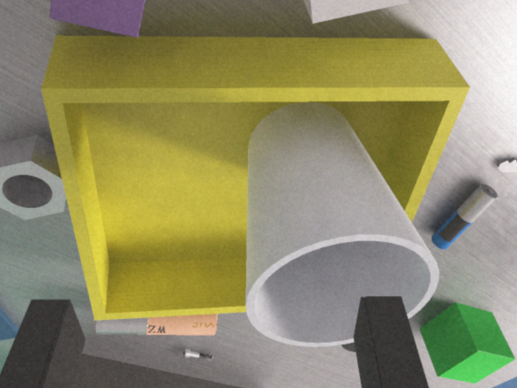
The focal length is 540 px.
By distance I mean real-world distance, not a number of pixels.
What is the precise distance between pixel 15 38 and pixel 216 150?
9.4 cm

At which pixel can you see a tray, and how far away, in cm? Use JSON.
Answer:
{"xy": [193, 156], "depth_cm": 24.6}

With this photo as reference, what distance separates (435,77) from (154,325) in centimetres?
20.6

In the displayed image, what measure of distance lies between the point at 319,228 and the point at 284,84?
0.053 meters

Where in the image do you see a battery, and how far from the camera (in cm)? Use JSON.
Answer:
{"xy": [160, 325], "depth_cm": 31.3}

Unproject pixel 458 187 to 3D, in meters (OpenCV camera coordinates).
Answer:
(0.106, -0.004, 0.289)

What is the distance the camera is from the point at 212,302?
0.281 metres

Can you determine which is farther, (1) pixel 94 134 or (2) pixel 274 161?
(1) pixel 94 134

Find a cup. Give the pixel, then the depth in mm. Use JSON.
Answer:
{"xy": [317, 209], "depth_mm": 178}

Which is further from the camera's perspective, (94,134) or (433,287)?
(94,134)

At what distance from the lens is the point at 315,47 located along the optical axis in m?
0.208

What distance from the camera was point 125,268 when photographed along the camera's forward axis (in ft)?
0.956

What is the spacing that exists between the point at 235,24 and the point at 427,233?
17.6cm

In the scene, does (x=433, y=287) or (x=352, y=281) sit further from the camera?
(x=352, y=281)

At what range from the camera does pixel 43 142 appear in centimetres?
23.0

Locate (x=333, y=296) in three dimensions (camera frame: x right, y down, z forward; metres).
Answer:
(0.031, 0.042, 0.225)

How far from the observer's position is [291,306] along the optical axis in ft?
0.715

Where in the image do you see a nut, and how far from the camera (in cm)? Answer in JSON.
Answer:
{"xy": [23, 189], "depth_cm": 24.1}

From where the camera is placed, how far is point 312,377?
0.431 m

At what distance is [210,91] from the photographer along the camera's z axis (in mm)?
184

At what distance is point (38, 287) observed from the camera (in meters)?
0.305
